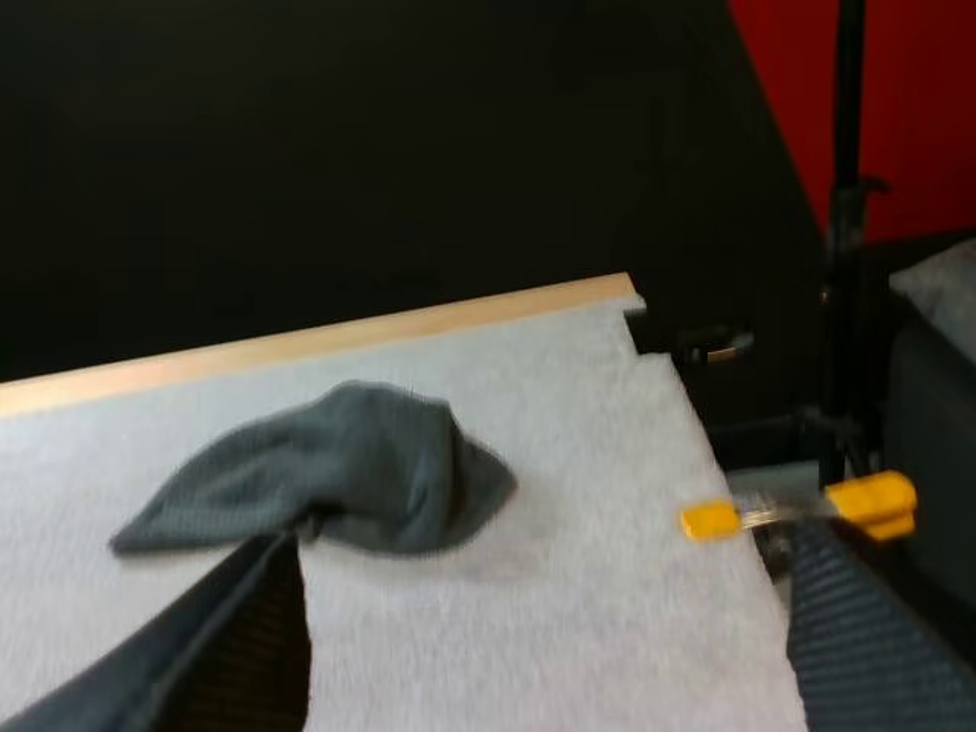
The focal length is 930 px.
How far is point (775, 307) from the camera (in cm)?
107.0
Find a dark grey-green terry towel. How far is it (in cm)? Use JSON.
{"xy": [371, 468], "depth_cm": 57.5}
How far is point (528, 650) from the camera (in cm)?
49.6
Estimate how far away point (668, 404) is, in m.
0.639
